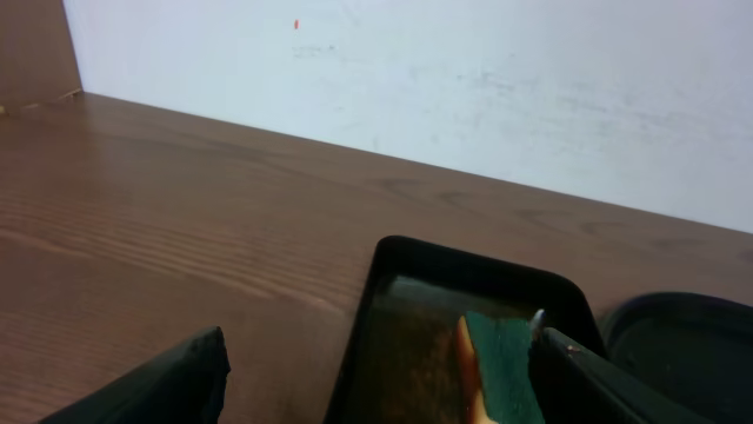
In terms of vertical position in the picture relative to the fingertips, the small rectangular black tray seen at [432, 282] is further up.
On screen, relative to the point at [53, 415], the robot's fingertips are higher.
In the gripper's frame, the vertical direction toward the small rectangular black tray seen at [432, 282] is down.
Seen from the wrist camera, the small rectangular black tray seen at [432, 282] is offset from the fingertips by 0.050 m right.
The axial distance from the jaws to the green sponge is 0.144 m.
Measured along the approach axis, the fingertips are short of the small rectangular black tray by 0.223 m.
